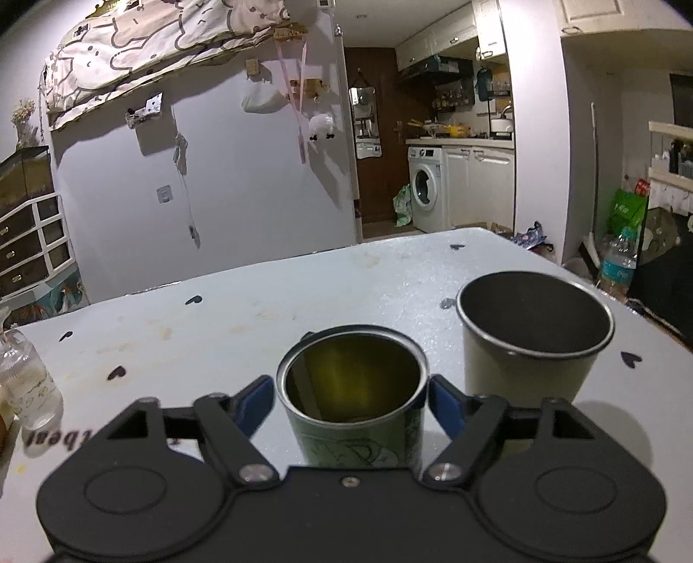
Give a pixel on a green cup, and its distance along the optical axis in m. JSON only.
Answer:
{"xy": [353, 403], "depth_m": 0.166}

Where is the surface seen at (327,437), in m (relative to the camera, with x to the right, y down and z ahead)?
(-0.010, 0.054, 0.119)

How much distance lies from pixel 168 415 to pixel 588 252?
1742 millimetres

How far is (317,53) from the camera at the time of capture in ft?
2.733

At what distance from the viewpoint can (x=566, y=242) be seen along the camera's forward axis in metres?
1.342

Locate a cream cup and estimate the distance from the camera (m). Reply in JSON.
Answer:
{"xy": [534, 336], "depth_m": 0.168}

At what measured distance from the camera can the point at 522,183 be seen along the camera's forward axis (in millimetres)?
1544

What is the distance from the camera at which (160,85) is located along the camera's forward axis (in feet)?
2.445

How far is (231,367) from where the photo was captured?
0.932 feet

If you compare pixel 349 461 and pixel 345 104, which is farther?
pixel 345 104

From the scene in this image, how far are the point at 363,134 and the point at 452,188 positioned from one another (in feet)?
3.817

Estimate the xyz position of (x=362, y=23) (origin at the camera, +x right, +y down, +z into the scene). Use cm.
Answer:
(6.8, -222.7, 187.6)

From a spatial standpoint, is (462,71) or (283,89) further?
(462,71)

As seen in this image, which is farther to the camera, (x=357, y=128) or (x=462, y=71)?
(x=357, y=128)

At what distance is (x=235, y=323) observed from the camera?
357 mm

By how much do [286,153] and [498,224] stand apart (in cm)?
145.9

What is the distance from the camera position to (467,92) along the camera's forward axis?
91.24 inches

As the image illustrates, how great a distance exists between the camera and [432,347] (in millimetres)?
282

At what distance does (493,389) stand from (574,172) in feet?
5.103
